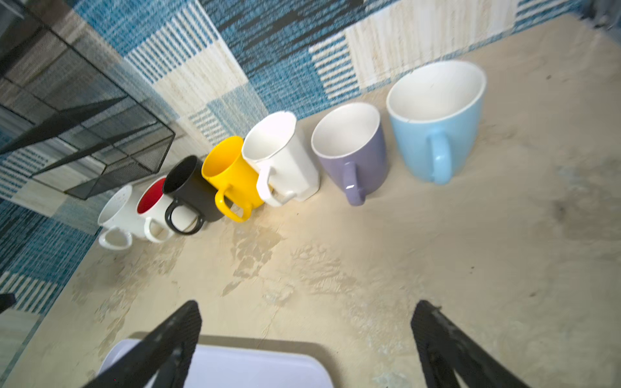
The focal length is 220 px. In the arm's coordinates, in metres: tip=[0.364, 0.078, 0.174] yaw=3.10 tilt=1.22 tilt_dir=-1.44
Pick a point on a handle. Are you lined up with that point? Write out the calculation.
Handle: pixel (354, 191)
Where the gripper would land if lowered straight down: (380, 356)
Offset right in the image ≈ 0.017 m, ignoring height (the point only appears left of the landing spot because of the viewpoint)
Offset up in the image ≈ 0.130 m
Image right, in the arm's axes = (cos(yaw), sin(yaw)) = (cos(3.10), sin(3.10)) = (-0.999, 0.042)
Image up, in the arm's axes = (-sin(yaw), cos(yaw)) = (-0.042, -0.999)
Move = offset right × image right + offset up × image up = 0.017 × (-0.999, 0.042) + 0.130 × (-0.042, -0.999) = (-0.022, -0.129) m
New position = tip + move = (0.364, 0.078) + (-0.022, -0.129) = (0.342, -0.051) m
Length of the move = √((-0.022)² + (-0.129)²) = 0.131 m
Lined up (within 0.02 m)? 0.131 ≥ 0.02, so no
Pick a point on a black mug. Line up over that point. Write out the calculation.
Black mug: pixel (190, 190)
Where the gripper would land if lowered straight down: (380, 356)
Offset right in the image ≈ -0.244 m
Offset up in the image ≈ 0.219 m
Image right, in the arm's axes = (cos(yaw), sin(yaw)) = (cos(3.10), sin(3.10)) = (-0.999, 0.042)
Image up, in the arm's axes = (-sin(yaw), cos(yaw)) = (-0.042, -0.999)
Move = offset right × image right + offset up × image up = -0.244 × (-0.999, 0.042) + 0.219 × (-0.042, -0.999) = (0.235, -0.229) m
New position = tip + move = (0.364, 0.078) + (0.235, -0.229) = (0.599, -0.151) m
Length of the move = √(0.235² + (-0.229)²) = 0.328 m
Lined up before moving (within 0.02 m)? 0.328 ≥ 0.02, so no
